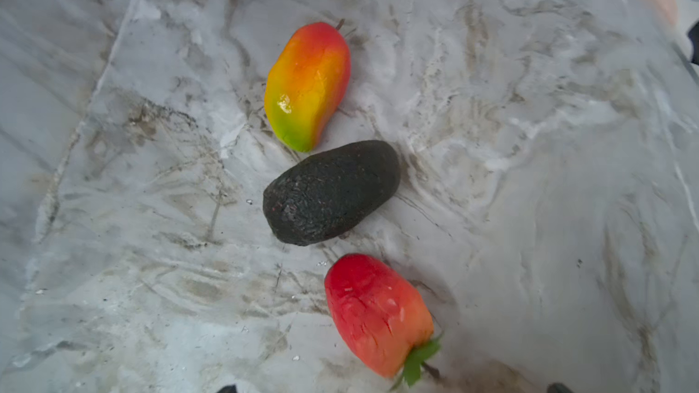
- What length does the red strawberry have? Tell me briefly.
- Somewhere around 8 centimetres.
